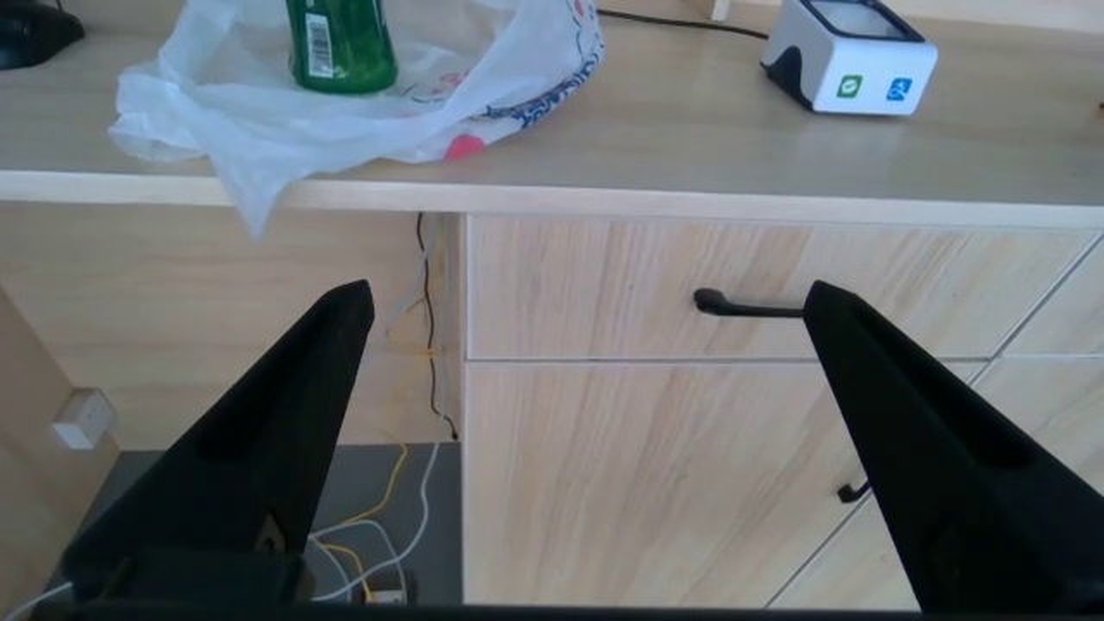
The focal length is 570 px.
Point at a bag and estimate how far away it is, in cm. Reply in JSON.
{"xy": [495, 57], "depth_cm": 32.3}
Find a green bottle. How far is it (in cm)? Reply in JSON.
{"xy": [342, 57], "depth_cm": 33.8}
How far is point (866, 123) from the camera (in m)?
0.450
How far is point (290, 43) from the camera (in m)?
0.361
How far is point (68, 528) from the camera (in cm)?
100.9
